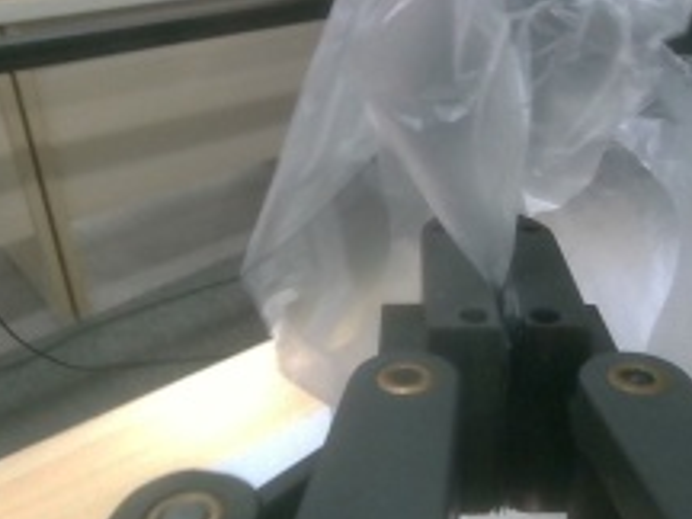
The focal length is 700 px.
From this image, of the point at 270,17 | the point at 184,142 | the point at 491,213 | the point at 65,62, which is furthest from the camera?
the point at 184,142

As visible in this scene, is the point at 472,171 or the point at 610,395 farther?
the point at 472,171

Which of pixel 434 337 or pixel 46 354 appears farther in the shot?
pixel 46 354

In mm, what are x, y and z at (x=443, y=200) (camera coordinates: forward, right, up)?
(109, 16, 9)

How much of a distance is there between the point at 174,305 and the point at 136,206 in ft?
0.948

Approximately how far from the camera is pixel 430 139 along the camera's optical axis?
11.3 centimetres

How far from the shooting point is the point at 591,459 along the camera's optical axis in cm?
6.8

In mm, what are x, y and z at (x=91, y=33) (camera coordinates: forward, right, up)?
(968, -344, 309)

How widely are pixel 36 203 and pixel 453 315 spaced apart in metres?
1.508

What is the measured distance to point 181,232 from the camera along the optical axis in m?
1.829

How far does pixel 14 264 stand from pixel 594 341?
6.063ft

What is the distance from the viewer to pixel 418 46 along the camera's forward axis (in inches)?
4.54

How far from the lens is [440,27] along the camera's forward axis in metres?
0.114

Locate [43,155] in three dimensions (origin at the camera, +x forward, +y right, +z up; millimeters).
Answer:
(1413, -588, 206)

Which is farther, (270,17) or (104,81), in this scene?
(104,81)

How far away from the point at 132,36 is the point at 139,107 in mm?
519

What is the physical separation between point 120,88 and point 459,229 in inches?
57.95

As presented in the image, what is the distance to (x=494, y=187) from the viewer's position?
107mm

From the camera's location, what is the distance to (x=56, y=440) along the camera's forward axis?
48.8cm

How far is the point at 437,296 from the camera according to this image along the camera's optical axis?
0.291 ft

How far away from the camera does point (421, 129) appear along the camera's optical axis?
11.4 cm

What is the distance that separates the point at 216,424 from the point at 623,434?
45.6 cm

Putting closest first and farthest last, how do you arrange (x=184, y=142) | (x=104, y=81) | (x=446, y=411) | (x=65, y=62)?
(x=446, y=411) → (x=65, y=62) → (x=104, y=81) → (x=184, y=142)
